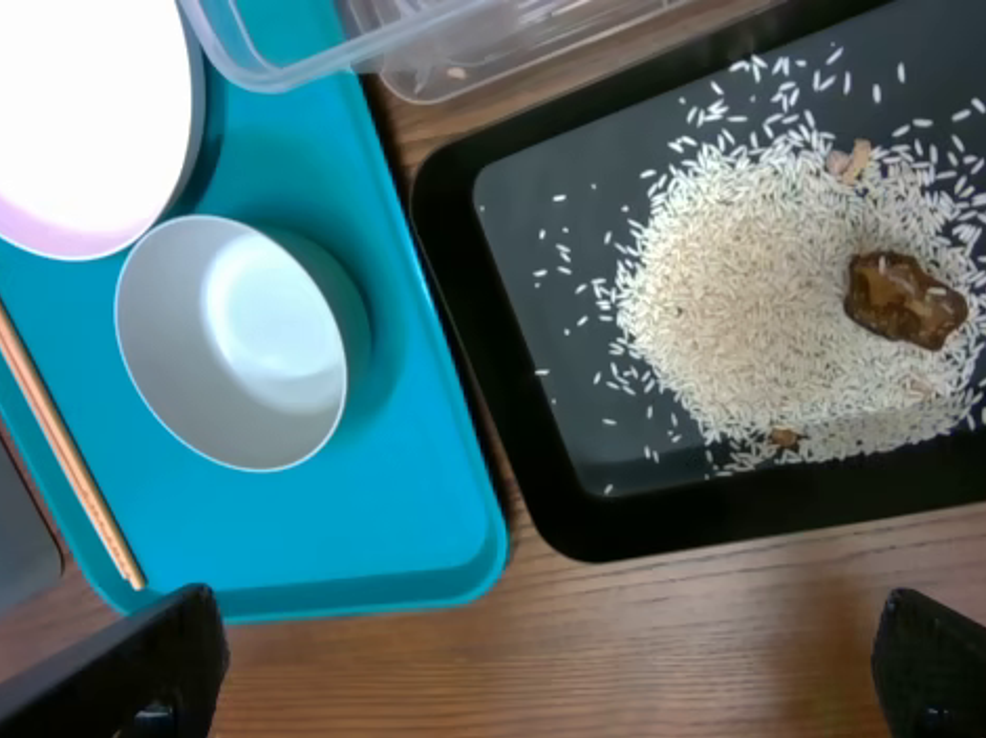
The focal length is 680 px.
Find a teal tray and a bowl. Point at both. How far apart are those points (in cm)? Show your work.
Teal tray: pixel (363, 533), depth ≈ 38.2 cm
Bowl: pixel (242, 326), depth ≈ 34.9 cm
Gap across the image ≈ 12.6 cm
Depth gap = 38.2 - 34.9 = 3.3 cm
Distance = √(gap across the image² + depth gap²) = √(12.6² + 3.3²) = 13.0 cm
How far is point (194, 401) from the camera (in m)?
0.337
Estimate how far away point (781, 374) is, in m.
0.287
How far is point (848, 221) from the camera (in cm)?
26.2
